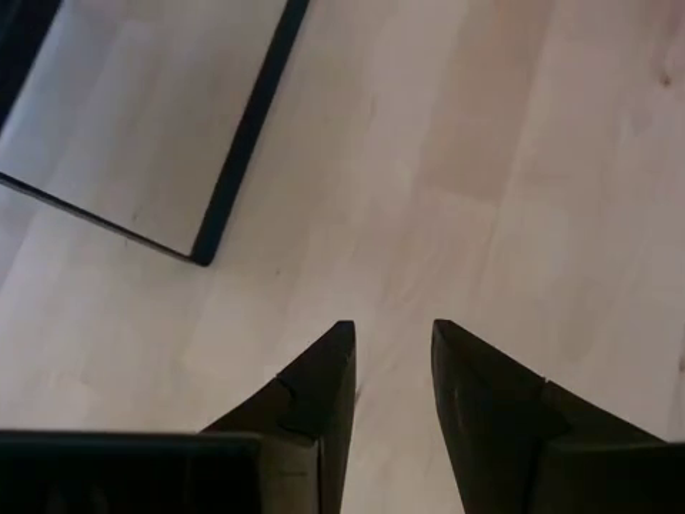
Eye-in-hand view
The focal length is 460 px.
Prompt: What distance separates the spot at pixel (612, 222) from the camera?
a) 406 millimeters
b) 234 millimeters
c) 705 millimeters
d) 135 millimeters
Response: b

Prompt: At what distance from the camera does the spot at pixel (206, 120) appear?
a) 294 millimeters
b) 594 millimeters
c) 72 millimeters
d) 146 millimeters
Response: a

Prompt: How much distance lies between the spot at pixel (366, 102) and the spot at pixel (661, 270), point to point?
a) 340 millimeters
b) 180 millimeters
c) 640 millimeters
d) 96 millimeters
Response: b

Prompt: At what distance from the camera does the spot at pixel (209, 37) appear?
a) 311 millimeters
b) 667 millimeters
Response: a

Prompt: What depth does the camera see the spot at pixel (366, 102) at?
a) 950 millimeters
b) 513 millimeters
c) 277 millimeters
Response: c

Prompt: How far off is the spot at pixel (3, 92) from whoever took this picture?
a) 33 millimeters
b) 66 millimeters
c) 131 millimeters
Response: c

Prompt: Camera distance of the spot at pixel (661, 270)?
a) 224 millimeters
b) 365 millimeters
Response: a

